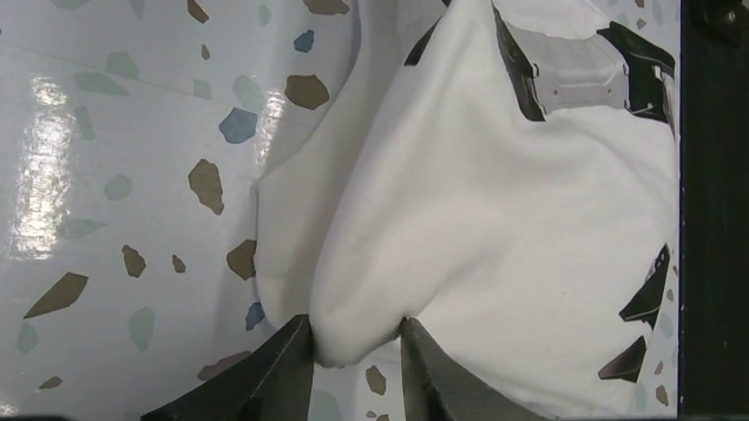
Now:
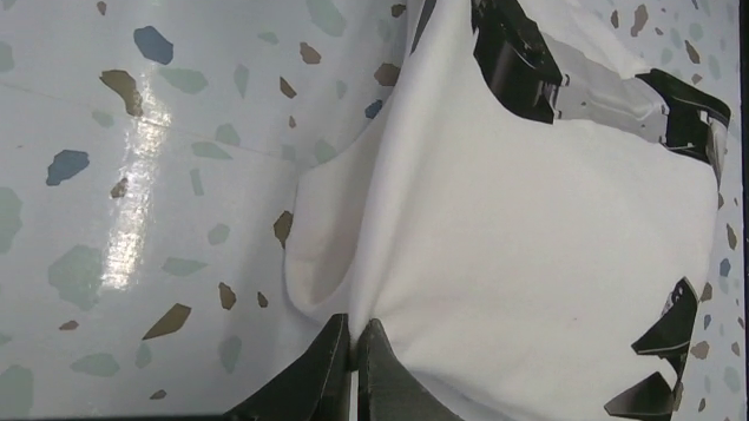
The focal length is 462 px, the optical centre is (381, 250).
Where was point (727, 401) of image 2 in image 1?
[662, 346]
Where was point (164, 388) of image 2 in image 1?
[58, 374]
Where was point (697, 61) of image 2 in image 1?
[642, 6]
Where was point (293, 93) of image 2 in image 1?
[204, 17]
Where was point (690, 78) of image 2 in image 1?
[636, 24]
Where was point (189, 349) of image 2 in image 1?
[88, 326]
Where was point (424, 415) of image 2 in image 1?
on the gripper
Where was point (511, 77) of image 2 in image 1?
moved
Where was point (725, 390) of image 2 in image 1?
[660, 336]
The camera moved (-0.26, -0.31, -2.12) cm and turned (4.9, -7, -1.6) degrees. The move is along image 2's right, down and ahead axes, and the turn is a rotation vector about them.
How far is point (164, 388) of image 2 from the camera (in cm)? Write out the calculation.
Same point in image 1: (58, 374)
Lens distortion: small
Without the rotation = (58, 374) rotated by (-4.9, 7, 1.6) degrees = (126, 399)
Disparity in x = 126 - 164 = -38 px
Pixels from centre = 126 - 381 = -255 px
Depth = (focal length * move right - pixels from centre * move ahead) / disparity = (462 * (-0.26) - (-255) * (-2.12)) / (-38) = (-120.12 - 540.6) / (-38) = -660.72 / (-38) = 17.4 cm
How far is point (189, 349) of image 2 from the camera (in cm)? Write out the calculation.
Same point in image 1: (88, 326)
Lens distortion: small
Without the rotation = (88, 326) rotated by (-4.9, 7, 1.6) degrees = (155, 354)
Disparity in x = 155 - 189 = -34 px
Pixels from centre = 155 - 381 = -226 px
Depth = (focal length * move right - pixels from centre * move ahead) / disparity = (462 * (-0.26) - (-226) * (-2.12)) / (-34) = (-120.12 - 479.12) / (-34) = -599.24 / (-34) = 17.6 cm
